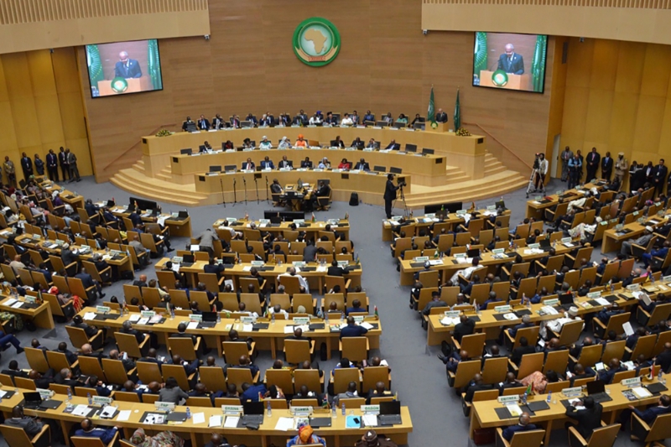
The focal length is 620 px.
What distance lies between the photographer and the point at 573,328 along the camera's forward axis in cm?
1251

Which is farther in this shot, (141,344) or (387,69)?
(387,69)

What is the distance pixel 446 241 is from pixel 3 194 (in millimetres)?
14995

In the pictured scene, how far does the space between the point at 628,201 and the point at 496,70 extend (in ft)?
25.9

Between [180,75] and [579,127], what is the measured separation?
641 inches

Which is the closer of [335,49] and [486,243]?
[486,243]

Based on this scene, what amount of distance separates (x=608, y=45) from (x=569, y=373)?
1530 cm

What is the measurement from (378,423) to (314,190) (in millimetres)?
12841

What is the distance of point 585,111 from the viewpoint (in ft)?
76.4

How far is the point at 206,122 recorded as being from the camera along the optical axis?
25969 millimetres

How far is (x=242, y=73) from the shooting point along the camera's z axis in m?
27.4

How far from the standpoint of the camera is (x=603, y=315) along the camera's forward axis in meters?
12.9

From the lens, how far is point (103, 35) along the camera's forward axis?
2397 centimetres

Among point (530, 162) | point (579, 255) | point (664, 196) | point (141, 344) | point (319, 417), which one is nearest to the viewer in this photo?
point (319, 417)

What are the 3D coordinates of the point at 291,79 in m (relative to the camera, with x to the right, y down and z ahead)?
(-1.96, -6.41, 27.77)

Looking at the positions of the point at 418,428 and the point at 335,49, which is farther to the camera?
the point at 335,49

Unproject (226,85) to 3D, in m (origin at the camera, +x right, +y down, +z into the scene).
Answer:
(-4.77, -6.04, 27.42)

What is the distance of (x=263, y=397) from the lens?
35.2 feet

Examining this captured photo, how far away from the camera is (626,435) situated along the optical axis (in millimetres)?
10453

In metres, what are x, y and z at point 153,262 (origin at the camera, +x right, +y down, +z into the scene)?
(-5.23, 1.11, 17.98)

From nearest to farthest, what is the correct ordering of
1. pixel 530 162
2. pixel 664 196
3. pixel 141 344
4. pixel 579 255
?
pixel 141 344, pixel 579 255, pixel 664 196, pixel 530 162

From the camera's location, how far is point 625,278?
15.0 metres

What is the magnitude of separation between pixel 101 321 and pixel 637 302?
37.5 feet
